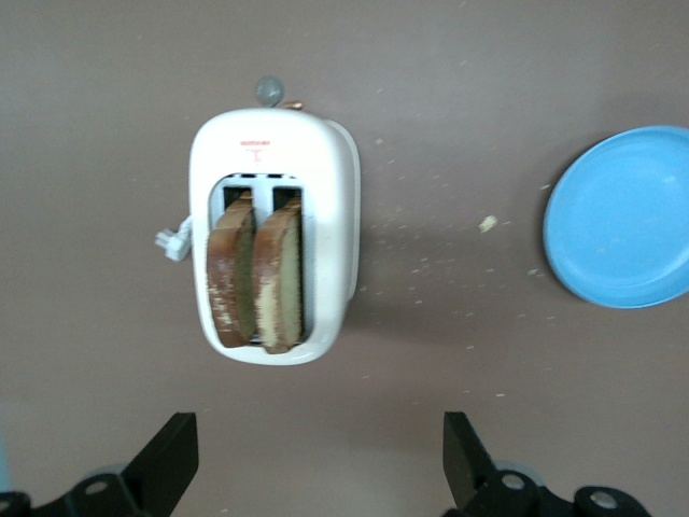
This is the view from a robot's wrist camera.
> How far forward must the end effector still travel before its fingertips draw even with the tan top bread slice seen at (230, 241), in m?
0.136 meters
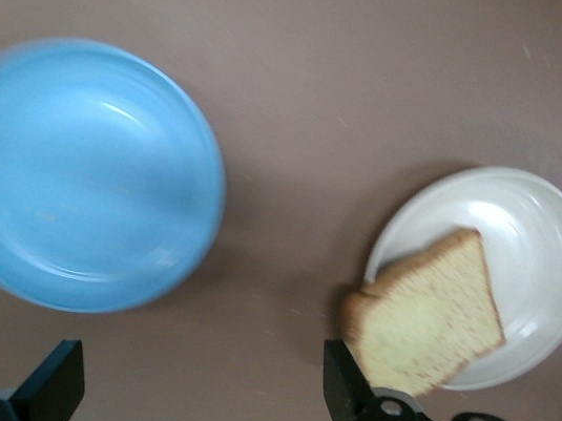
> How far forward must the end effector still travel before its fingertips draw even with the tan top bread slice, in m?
0.167 meters
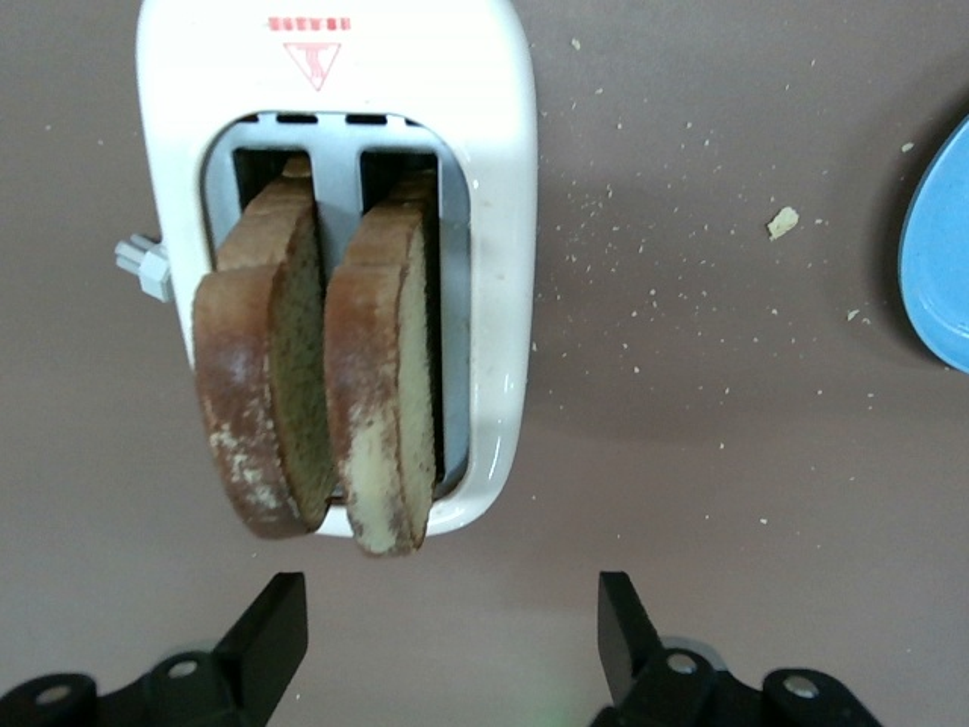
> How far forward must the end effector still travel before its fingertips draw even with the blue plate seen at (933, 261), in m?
0.192 meters
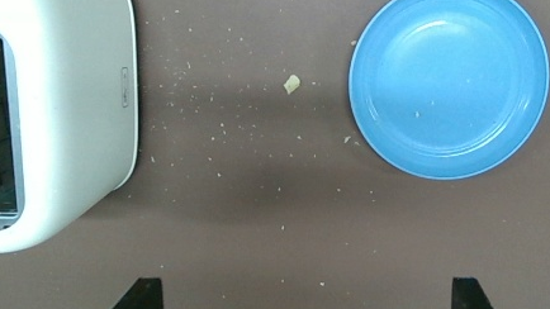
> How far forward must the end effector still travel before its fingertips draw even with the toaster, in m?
0.174 meters
